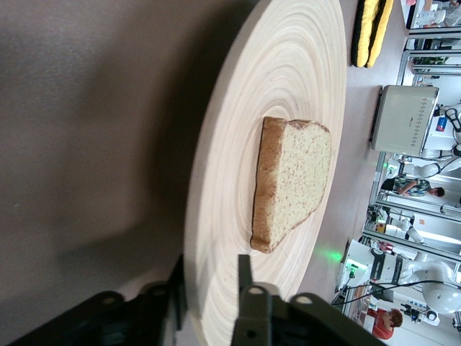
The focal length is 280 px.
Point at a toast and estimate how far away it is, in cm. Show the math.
Location: (295, 180)
Edge pixels: (285, 236), (298, 120)
Apparent size = √((298 - 285)² + (236 - 120)²) = 117 px
Physical size ≈ 11.4 cm
Distance from the camera = focal length · physical size / apparent size = 280 · 11.4 / 117 = 27.3 cm
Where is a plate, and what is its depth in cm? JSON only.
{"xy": [288, 72], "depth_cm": 22.7}
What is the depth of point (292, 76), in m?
0.239
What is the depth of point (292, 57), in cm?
22.0
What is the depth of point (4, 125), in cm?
9.6
